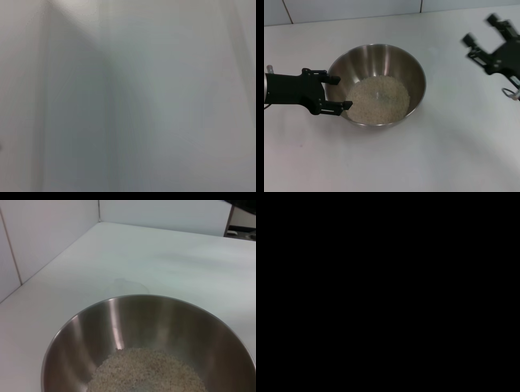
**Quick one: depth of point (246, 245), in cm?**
66.5

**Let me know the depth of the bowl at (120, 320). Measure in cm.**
35.6

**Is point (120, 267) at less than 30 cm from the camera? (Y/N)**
N

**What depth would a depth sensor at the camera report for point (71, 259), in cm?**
60.7

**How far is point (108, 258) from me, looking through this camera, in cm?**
61.3

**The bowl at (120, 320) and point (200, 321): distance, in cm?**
11.2

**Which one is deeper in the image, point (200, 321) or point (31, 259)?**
point (31, 259)

